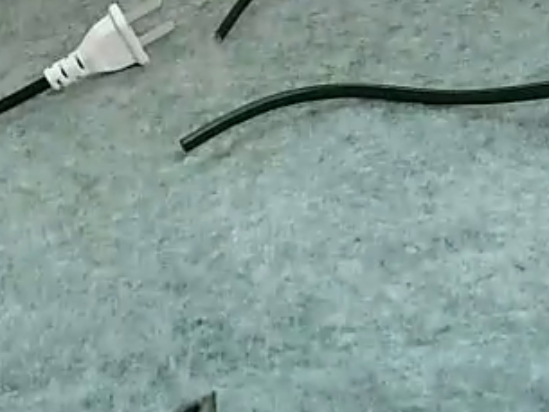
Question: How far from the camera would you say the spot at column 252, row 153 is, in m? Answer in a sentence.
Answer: The spot at column 252, row 153 is at a depth of 0.269m.

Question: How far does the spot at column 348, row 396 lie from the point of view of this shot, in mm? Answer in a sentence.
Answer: From the viewpoint of this photo, the spot at column 348, row 396 is 203mm away.

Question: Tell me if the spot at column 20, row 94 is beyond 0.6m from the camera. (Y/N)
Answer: N

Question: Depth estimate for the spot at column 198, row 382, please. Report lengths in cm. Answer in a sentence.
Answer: The z-distance from the camera to the spot at column 198, row 382 is 21.4cm.

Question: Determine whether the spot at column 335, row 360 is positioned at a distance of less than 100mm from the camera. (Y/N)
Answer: N

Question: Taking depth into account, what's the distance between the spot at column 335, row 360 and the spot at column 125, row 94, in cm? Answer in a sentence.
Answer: The Euclidean distance from the spot at column 335, row 360 to the spot at column 125, row 94 measures 14.1cm.

